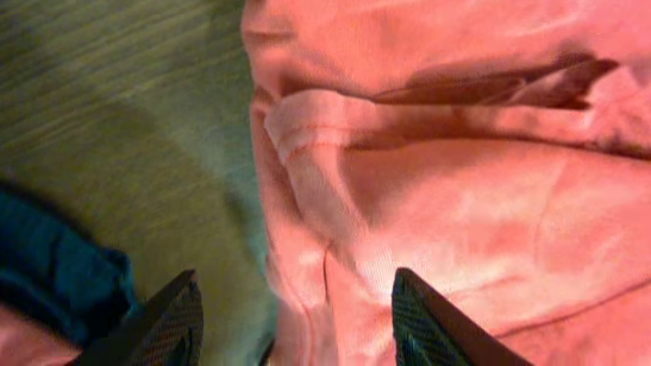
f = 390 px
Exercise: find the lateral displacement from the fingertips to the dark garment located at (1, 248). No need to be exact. Left: 5 inches.
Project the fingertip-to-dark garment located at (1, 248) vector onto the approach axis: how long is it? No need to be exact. 2 inches.
